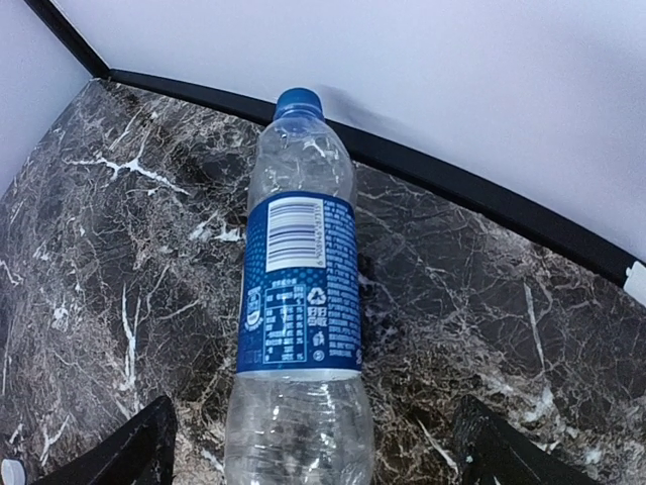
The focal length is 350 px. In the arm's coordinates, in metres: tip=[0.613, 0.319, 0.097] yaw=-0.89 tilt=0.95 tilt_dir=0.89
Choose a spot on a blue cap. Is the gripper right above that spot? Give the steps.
Blue cap: pixel (297, 98)
Spot straight below the gripper: (335, 417)
Gap right in the picture ≈ -0.017 m
Gap up in the picture ≈ 0.167 m
Picture right, in the arm's axes = (cos(yaw), sin(yaw)) = (cos(-0.89), sin(-0.89)) = (0.629, -0.777)
Picture up, in the arm's axes = (-sin(yaw), cos(yaw)) = (0.777, 0.629)
Move = gap right * picture right + gap up * picture up = -0.017 * (0.629, -0.777) + 0.167 * (0.777, 0.629) = (0.119, 0.118) m
Target = tip + move = (0.613, 0.319) + (0.119, 0.118) = (0.732, 0.437) m
Length of the move = sqrt(0.119^2 + 0.118^2) = 0.168 m
Lined up (within 0.02 m)? 0.168 >= 0.02, so no
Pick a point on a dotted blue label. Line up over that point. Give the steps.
Dotted blue label: pixel (299, 308)
Spot straight below the gripper: (335, 417)
Gap right in the picture ≈ -0.011 m
Gap up in the picture ≈ 0.041 m
Picture right, in the arm's axes = (cos(yaw), sin(yaw)) = (cos(-0.89), sin(-0.89)) = (0.629, -0.777)
Picture up, in the arm's axes = (-sin(yaw), cos(yaw)) = (0.777, 0.629)
Move = gap right * picture right + gap up * picture up = -0.011 * (0.629, -0.777) + 0.041 * (0.777, 0.629) = (0.025, 0.034) m
Target = tip + move = (0.613, 0.319) + (0.025, 0.034) = (0.638, 0.353) m
Length of the move = sqrt(0.025^2 + 0.034^2) = 0.042 m
Lined up before the move (within 0.02 m)? 0.042 >= 0.02, so no
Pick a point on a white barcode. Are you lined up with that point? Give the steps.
White barcode: pixel (295, 217)
Spot straight below the gripper: (335, 417)
Gap right in the picture ≈ -0.013 m
Gap up in the picture ≈ 0.080 m
Picture right, in the arm's axes = (cos(yaw), sin(yaw)) = (cos(-0.89), sin(-0.89)) = (0.629, -0.777)
Picture up, in the arm's axes = (-sin(yaw), cos(yaw)) = (0.777, 0.629)
Move = gap right * picture right + gap up * picture up = -0.013 * (0.629, -0.777) + 0.080 * (0.777, 0.629) = (0.054, 0.060) m
Target = tip + move = (0.613, 0.319) + (0.054, 0.060) = (0.667, 0.379) m
Length of the move = sqrt(0.054^2 + 0.060^2) = 0.081 m
Lined up (within 0.02 m)? 0.081 >= 0.02, so no
